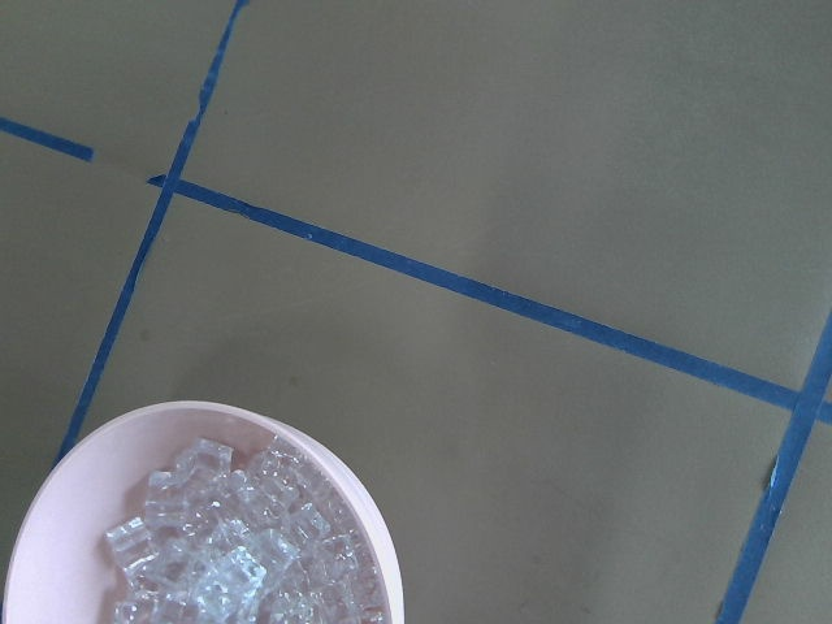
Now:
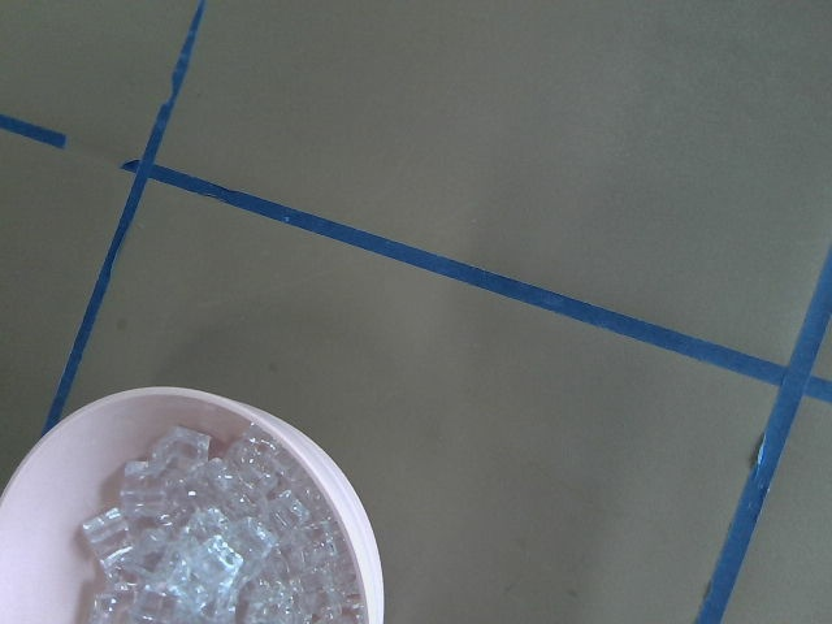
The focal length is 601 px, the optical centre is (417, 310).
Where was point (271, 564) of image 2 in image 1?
[291, 576]
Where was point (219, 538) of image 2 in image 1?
[242, 550]
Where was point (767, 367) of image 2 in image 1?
[780, 391]
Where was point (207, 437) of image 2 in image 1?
[229, 449]
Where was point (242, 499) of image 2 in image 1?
[265, 512]
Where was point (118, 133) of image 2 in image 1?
[145, 148]
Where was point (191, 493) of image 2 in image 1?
[215, 504]
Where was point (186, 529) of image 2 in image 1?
[209, 540]
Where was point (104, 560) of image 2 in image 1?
[127, 569]
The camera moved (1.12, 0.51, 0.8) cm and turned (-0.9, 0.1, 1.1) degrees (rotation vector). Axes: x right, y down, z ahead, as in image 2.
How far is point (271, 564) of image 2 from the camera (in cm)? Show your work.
In image 1: (291, 576)
Lens distortion: small
With the camera's turn undone = (291, 576) rotated by (0.9, -0.1, -1.1) degrees = (296, 567)
Parallax in x = 296 - 271 = 25 px
Pixels from centre = 296 - 417 = -121 px
Depth = (focal length * move right - pixels from centre * move ahead) / parallax = (601 * 1.12 - (-121) * 0.8) / 25 = (673.12 - (-96.8)) / 25 = 769.92 / 25 = 30.8 cm
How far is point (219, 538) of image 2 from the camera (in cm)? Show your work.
In image 1: (242, 550)
Lens distortion: small
With the camera's turn undone = (242, 550) rotated by (0.9, -0.1, -1.1) degrees = (246, 543)
Parallax in x = 246 - 219 = 27 px
Pixels from centre = 246 - 417 = -171 px
Depth = (focal length * move right - pixels from centre * move ahead) / parallax = (601 * 1.12 - (-171) * 0.8) / 27 = (673.12 - (-136.8)) / 27 = 809.92 / 27 = 30.0 cm
